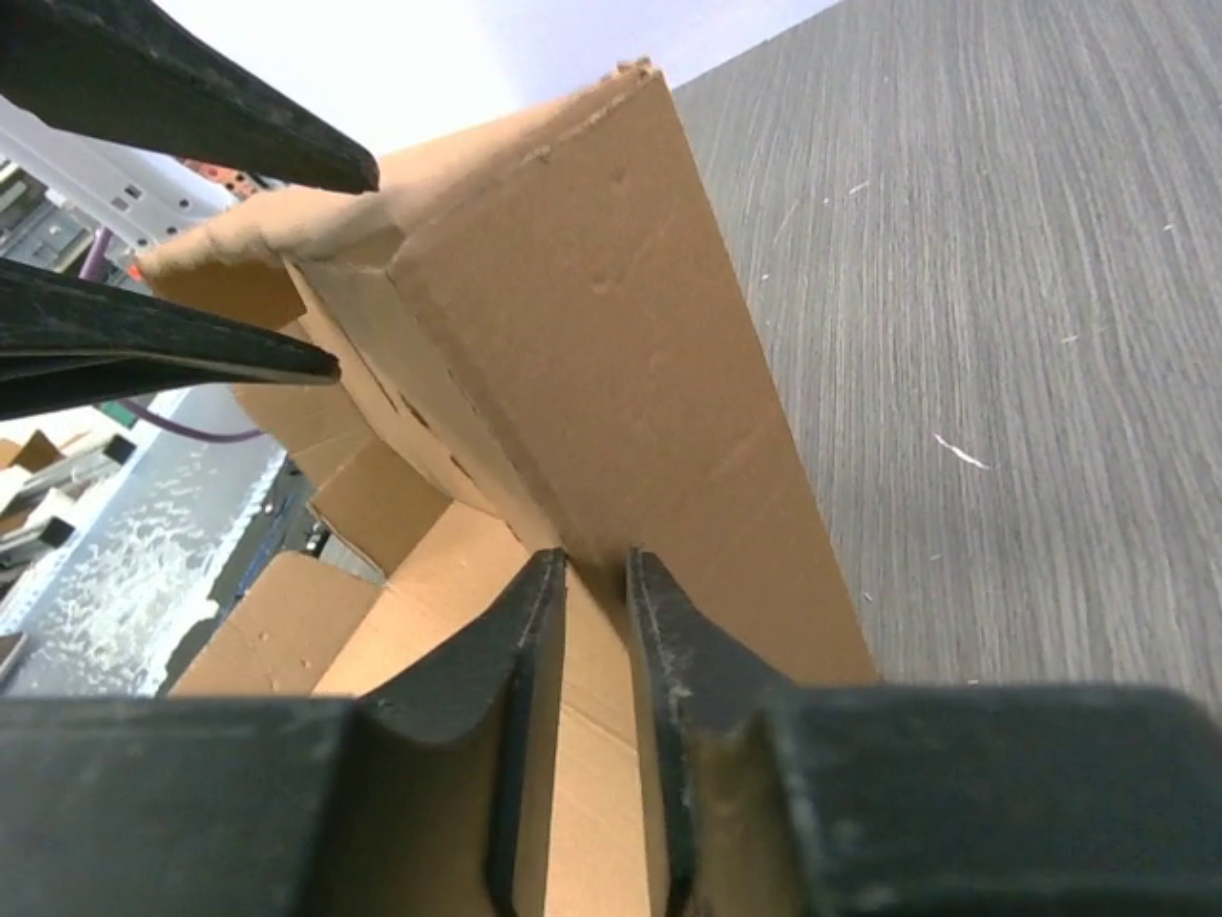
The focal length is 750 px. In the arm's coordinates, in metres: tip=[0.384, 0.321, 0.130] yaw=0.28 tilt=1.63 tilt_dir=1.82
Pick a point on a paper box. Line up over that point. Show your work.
Paper box: at (527, 310)
Where the gripper would land: (589, 557)
Offset right in the image: about 0.015 m (measured parallel to the ground, though from here the point appears left of the landing spot)
Offset up in the image: about 0.013 m
Image right, in the arm's axes = (cos(yaw), sin(yaw)) = (cos(0.28), sin(0.28)) = (0.961, 0.276)
Image up, in the arm's axes = (-sin(yaw), cos(yaw)) = (-0.276, 0.961)
Move = offset right * image right + offset up * image up = 0.015 * (0.961, 0.276) + 0.013 * (-0.276, 0.961) = (0.011, 0.017) m
Target = tip + move = (0.384, 0.321) + (0.011, 0.017) = (0.395, 0.338) m
Length of the move = sqrt(0.011^2 + 0.017^2) = 0.02025 m
Lined up before moving (within 0.02 m)? 0.02025 >= 0.02, so no
